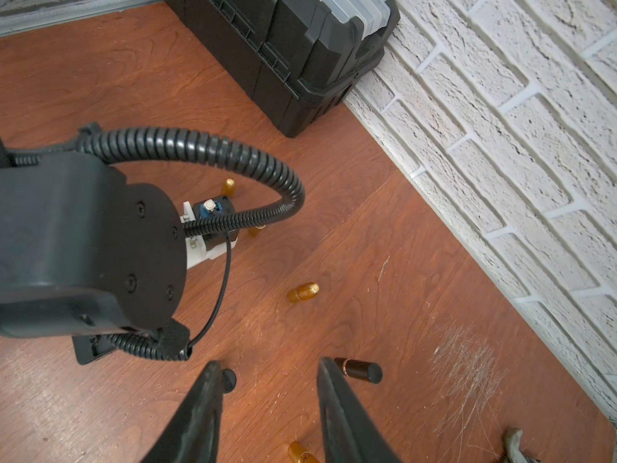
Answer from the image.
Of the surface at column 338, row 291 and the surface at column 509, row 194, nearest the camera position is the surface at column 338, row 291.
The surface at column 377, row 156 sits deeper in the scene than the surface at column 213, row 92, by 111 mm.
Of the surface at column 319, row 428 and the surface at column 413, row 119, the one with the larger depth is the surface at column 413, row 119.
